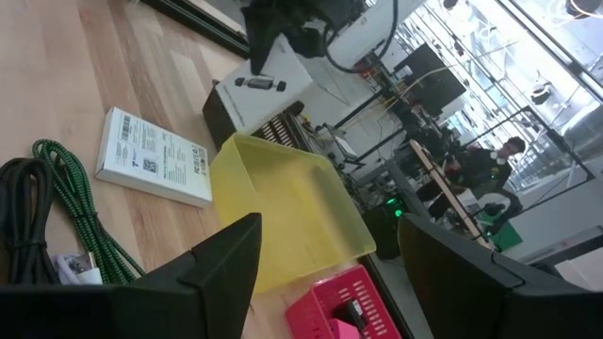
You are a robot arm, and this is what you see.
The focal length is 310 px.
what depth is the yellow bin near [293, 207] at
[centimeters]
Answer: Roughly 51.0 centimeters from the viewpoint.
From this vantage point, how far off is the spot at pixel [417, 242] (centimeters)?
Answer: Close to 9.2 centimeters.
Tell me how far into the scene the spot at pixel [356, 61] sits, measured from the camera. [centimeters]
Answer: It's about 450.4 centimeters away.
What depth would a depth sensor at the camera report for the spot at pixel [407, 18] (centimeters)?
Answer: Looks like 382.0 centimeters.
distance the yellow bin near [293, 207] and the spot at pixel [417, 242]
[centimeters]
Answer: Around 42.3 centimeters, point to point.
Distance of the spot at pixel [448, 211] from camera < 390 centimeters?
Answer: Yes
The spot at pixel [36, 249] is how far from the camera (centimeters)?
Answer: It's 19.4 centimeters away.
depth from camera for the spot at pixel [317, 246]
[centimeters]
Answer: Around 49.2 centimeters.
